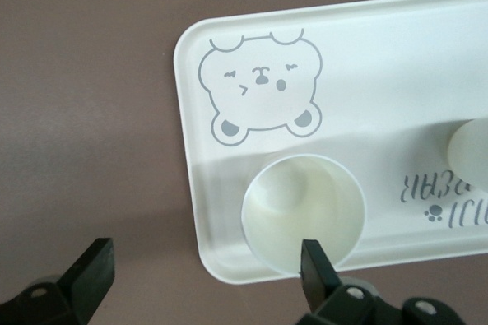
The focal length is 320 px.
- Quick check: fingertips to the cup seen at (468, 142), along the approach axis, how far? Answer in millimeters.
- approx. 92 millimeters
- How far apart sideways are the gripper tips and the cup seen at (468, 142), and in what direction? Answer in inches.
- right: 7.9 inches
